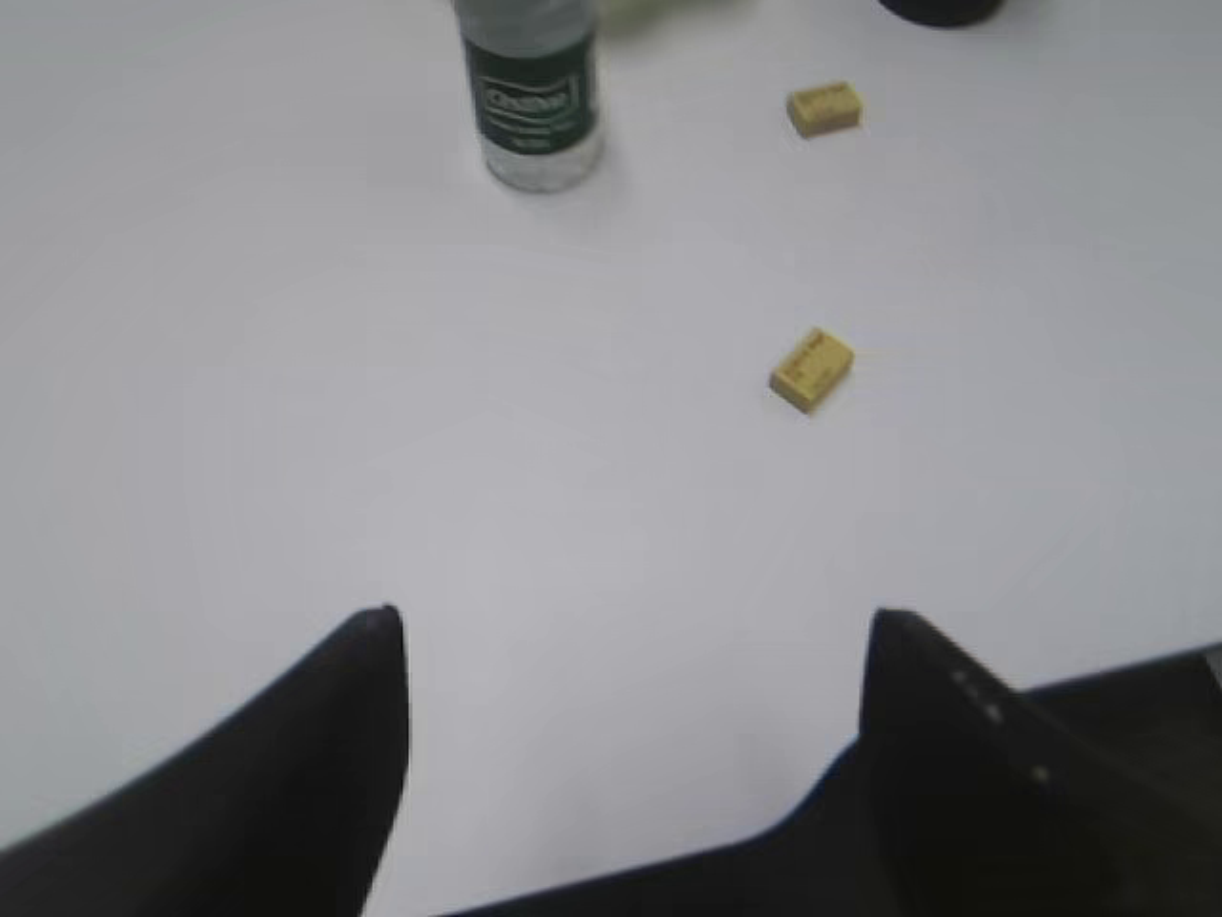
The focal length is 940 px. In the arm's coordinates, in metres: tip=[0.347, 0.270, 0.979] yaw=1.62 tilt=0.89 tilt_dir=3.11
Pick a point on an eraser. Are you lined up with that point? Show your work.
Eraser: pixel (812, 369)
Where the gripper would land if it went straight down: (559, 857)
Gap right in the image: about 0.093 m
Gap up in the image: about 0.177 m
Image right, in the arm's axes = (cos(yaw), sin(yaw)) = (cos(1.62), sin(1.62)) = (-0.049, 0.999)
Image up, in the arm's axes = (-sin(yaw), cos(yaw)) = (-0.999, -0.049)
Move = gap right * image right + gap up * image up = 0.093 * (-0.049, 0.999) + 0.177 * (-0.999, -0.049) = (-0.181, 0.084) m
New position = tip + move = (0.347, 0.270) + (-0.181, 0.084) = (0.166, 0.354) m
Length of the move = sqrt((-0.181)^2 + 0.084^2) = 0.200 m
Lined up (within 0.02 m)? 0.200 >= 0.02, so no
